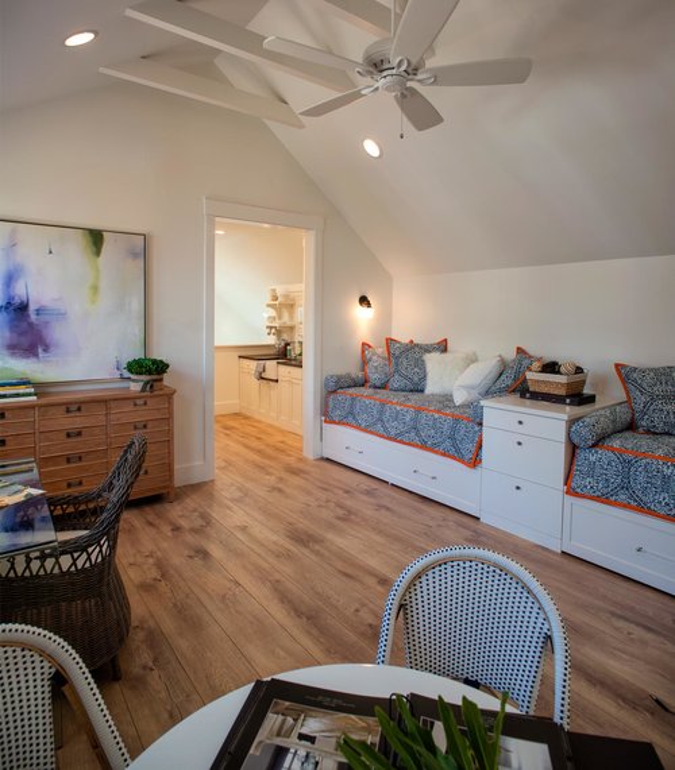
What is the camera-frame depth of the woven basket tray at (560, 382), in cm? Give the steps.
Edge pixels: (527, 383), (585, 385)
Physical size across the view ≈ 38.4 cm
Size in pixels = √((585 - 527)² + (385 - 383)²) = 58 px
Focal length ≈ 530 px
Distance from the camera = focal length · physical size / size in pixels = 530 · 38.4 / 58 = 350.9 cm
